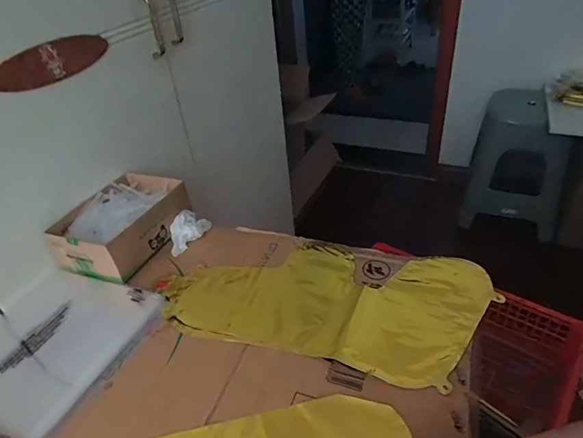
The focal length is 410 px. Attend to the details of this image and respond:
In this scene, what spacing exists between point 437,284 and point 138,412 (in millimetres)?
386

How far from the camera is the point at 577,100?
176.7 cm

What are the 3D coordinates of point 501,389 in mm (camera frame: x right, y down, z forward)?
(436, 354, 853)

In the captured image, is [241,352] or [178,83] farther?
[178,83]

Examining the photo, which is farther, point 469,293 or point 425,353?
point 469,293

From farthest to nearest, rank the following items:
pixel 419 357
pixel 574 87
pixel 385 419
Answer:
pixel 574 87
pixel 419 357
pixel 385 419

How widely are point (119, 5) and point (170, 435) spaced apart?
0.73 m

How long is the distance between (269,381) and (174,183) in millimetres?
377

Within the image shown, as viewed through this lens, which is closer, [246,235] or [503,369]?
[246,235]

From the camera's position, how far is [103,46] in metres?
0.63

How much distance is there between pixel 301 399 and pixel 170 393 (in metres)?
0.14

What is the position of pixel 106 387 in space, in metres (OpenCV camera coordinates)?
(-0.204, 0.185, 0.453)

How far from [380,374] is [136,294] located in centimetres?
33.8

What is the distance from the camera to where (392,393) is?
0.43 metres

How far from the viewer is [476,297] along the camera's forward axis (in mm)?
523

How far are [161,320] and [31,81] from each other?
1.177 ft

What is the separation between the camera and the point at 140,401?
437 millimetres

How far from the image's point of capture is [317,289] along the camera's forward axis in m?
0.53

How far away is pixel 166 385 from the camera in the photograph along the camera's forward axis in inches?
17.64

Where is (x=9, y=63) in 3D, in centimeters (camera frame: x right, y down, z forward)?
(-35.2, -19.4, 51.4)

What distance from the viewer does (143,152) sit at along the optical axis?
92.5cm

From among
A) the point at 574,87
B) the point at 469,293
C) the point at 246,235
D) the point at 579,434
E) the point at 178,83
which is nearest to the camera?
the point at 579,434

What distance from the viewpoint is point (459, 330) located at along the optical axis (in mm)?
484
